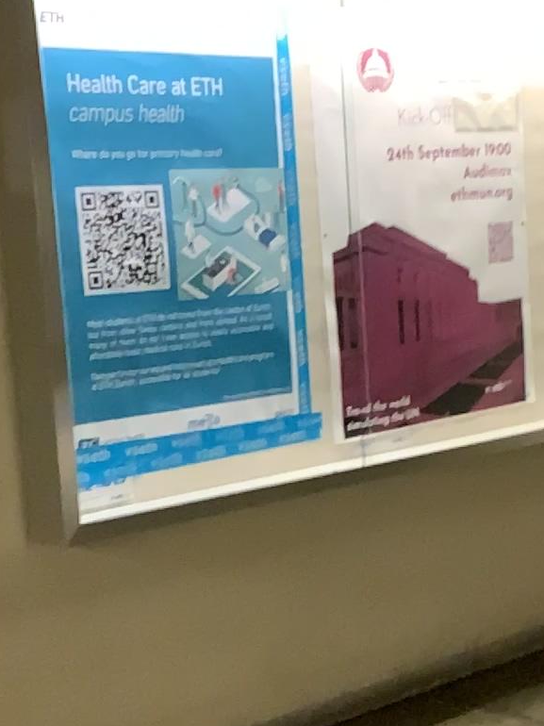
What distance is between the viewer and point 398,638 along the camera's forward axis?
4.63m

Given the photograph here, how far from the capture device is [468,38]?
469cm

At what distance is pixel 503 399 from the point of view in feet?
16.0

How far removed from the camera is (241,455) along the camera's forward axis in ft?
13.6

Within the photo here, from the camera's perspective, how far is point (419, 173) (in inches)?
180

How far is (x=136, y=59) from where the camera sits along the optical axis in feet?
12.7

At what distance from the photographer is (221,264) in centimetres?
411

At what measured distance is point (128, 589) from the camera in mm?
3966

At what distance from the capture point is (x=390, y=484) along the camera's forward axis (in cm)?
459
